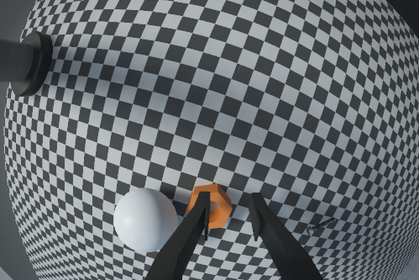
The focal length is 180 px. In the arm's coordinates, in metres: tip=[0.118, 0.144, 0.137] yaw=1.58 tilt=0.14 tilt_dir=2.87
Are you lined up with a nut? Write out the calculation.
Nut: pixel (216, 197)
Going straight down, the gripper lands at: (226, 182)
Error right in the picture ≈ -0.010 m
Error up in the picture ≈ -0.006 m
Picture right, in the arm's axes = (cos(yaw), sin(yaw)) = (cos(1.58), sin(1.58)) = (-0.009, 1.000)
Picture up, in the arm's axes = (-sin(yaw), cos(yaw)) = (-1.000, -0.009)
Move = error right · picture right + error up · picture up = -0.010 · (-0.009, 1.000) + (-0.006) · (-1.000, -0.009) = (0.006, -0.010) m
Target = tip + move = (0.118, 0.144) + (0.006, -0.010) = (0.124, 0.134) m
Distance to move = √(0.006² + (-0.010)²) = 0.012 m
Lined up (within 0.02 m)? 0.012 < 0.02, so yes
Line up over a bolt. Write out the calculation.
Bolt: pixel (316, 226)
Going straight down, the gripper lands at: (226, 182)
Error right in the picture ≈ 0.114 m
Error up in the picture ≈ -0.056 m
Picture right, in the arm's axes = (cos(yaw), sin(yaw)) = (cos(1.58), sin(1.58)) = (-0.009, 1.000)
Picture up, in the arm's axes = (-sin(yaw), cos(yaw)) = (-1.000, -0.009)
Move = error right · picture right + error up · picture up = 0.114 · (-0.009, 1.000) + (-0.056) · (-1.000, -0.009) = (0.055, 0.115) m
Target = tip + move = (0.118, 0.144) + (0.055, 0.115) = (0.173, 0.259) m
Distance to move = √(0.055² + 0.115²) = 0.127 m
Lined up to begin with (within 0.02 m)? 0.127 ≥ 0.02, so no
